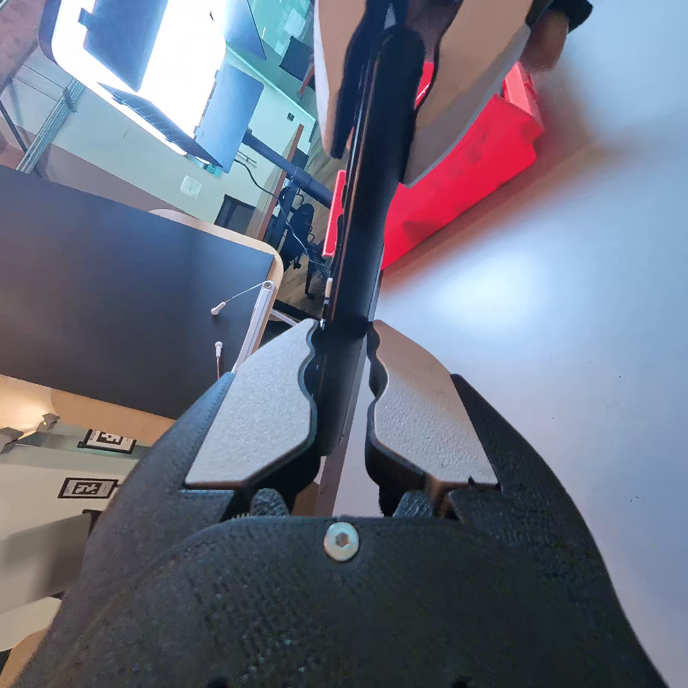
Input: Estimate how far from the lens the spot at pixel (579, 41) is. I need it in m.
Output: The depth is 0.321 m.
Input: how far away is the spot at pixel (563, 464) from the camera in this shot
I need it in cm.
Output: About 20.7 cm.
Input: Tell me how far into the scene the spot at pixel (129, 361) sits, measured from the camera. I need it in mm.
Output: It's about 410 mm away.
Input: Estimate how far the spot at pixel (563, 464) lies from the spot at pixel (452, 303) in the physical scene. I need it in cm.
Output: Around 19.6 cm.
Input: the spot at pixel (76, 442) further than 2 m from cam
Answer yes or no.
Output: yes
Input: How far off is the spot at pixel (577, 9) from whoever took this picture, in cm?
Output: Roughly 11.5 cm.
